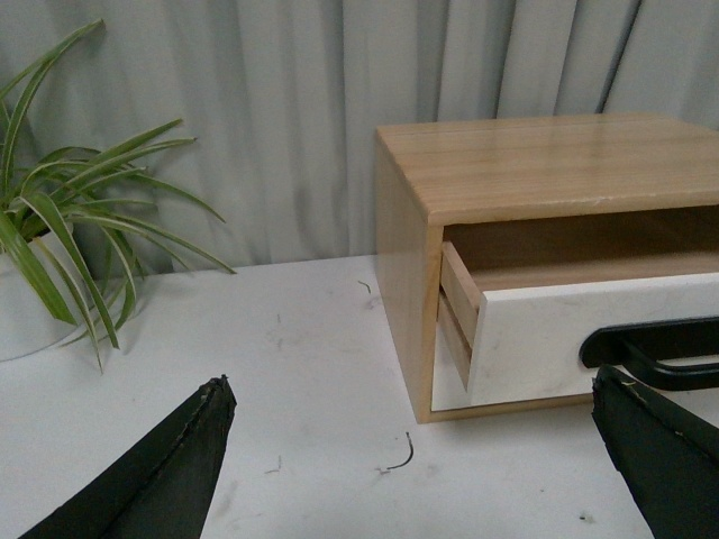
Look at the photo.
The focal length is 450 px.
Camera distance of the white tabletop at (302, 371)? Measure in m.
roughly 0.461 m
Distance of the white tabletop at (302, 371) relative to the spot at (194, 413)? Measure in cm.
roughly 38.5 cm
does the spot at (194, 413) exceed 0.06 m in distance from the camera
yes
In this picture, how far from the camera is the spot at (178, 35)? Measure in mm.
roughly 476 mm
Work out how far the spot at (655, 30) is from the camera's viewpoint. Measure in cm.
roughly 51.1 cm
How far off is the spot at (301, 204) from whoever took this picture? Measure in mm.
roughly 602 mm
